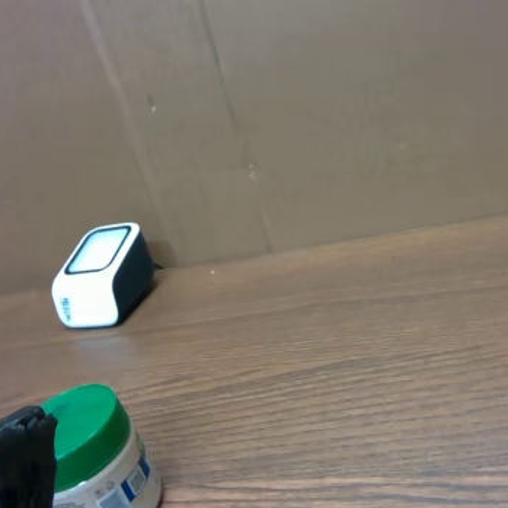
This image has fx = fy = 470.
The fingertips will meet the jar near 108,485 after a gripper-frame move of 5 in to the left, 6 in down and 5 in forward.
